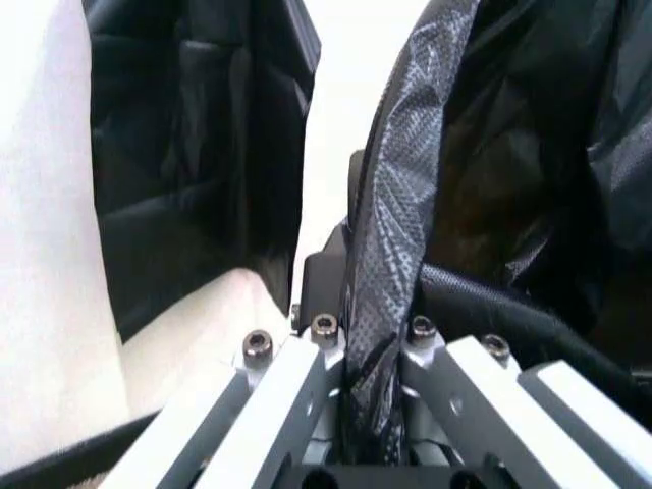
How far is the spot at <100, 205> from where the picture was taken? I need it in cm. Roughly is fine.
About 33 centimeters.
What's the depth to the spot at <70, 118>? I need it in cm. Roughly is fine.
33 centimeters, roughly.
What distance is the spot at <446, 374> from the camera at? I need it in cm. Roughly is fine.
About 8 centimeters from the camera.
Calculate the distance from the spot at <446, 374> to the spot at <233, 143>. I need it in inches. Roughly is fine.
About 16 inches, straight-line.
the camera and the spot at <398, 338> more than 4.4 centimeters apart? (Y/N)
Y.
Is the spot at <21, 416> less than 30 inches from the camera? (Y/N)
Y.
